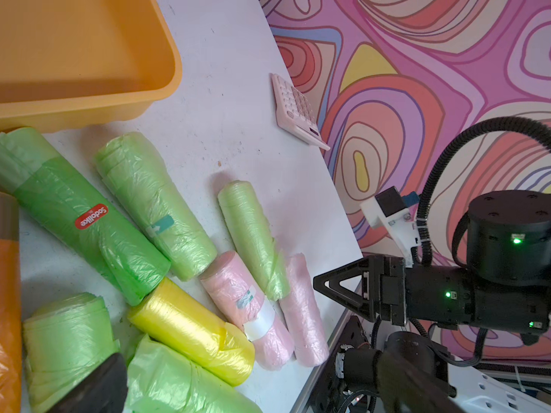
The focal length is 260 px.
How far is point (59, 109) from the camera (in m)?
0.17
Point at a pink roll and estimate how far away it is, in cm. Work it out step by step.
Position in the image: (300, 309)
Edge pixels: (284, 315), (317, 307)
Size in pixels = sqrt((317 - 284)^2 + (315 - 307)^2) = 34 px
Physical size: about 4.8 cm
Distance from the camera = focal length * physical size / size in pixels = 260 * 4.8 / 34 = 36.7 cm
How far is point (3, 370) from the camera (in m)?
0.15
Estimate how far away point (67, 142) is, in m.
0.23
